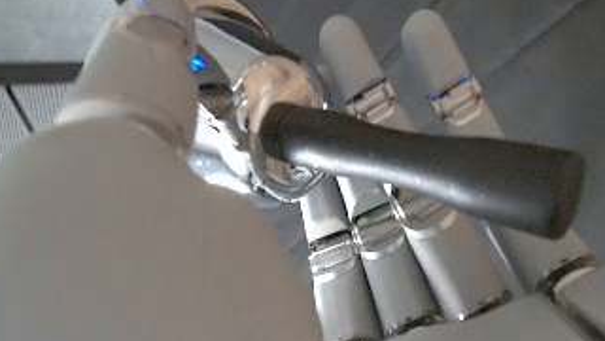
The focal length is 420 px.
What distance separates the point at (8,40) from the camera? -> 107.8 cm
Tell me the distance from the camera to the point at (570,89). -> 42.3 cm
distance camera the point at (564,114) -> 42.9 cm
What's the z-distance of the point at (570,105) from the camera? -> 42.5 cm
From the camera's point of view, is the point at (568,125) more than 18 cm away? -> yes
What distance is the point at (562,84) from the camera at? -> 42.6 cm
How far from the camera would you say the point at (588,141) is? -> 41.7 cm
